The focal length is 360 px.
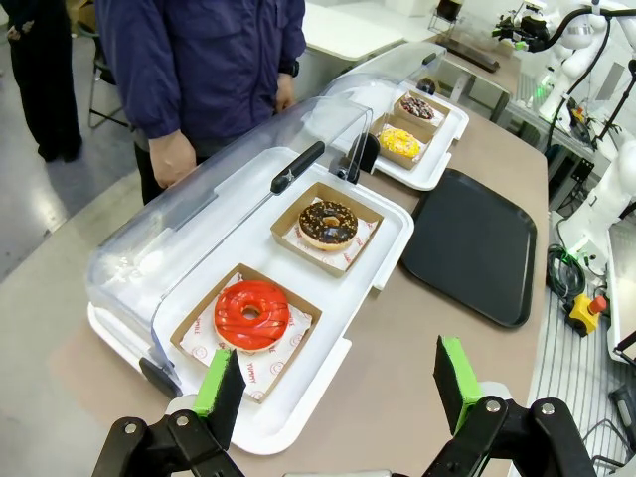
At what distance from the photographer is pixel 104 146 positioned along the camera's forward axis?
1.809 meters

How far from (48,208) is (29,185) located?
11.92 inches

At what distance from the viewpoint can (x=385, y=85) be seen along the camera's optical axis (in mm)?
657

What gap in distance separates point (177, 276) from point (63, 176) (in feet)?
6.357

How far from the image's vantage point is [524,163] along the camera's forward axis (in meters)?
0.919

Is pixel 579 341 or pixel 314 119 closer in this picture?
pixel 314 119

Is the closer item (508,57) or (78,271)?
(78,271)

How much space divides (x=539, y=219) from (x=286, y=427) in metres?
0.735

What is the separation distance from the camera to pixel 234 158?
423mm

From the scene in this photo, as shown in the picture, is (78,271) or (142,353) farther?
(78,271)

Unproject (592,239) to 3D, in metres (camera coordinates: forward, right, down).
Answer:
(0.845, 0.781, -0.050)

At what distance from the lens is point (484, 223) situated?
68.8cm

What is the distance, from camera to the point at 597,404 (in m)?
0.619

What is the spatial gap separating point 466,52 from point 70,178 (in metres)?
2.410

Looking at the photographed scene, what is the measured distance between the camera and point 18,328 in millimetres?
1086

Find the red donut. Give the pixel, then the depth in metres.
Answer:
[251,314], 0.433 metres

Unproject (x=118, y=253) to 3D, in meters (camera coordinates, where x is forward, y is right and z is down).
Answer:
(0.304, -0.197, -0.003)

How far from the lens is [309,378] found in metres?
0.415
